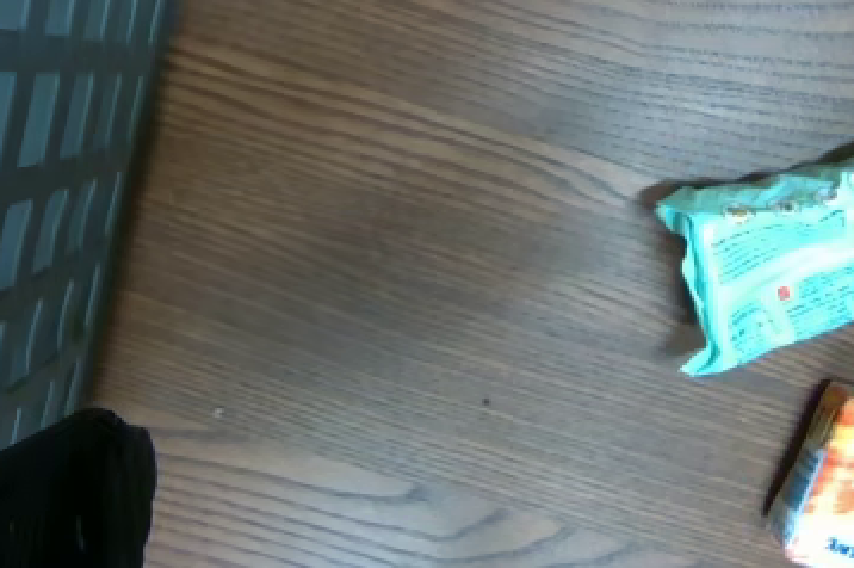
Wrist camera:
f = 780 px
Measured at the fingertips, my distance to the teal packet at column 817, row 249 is 9.8 inches.
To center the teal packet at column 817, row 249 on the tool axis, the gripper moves 4.8 inches right and 3.5 inches down.
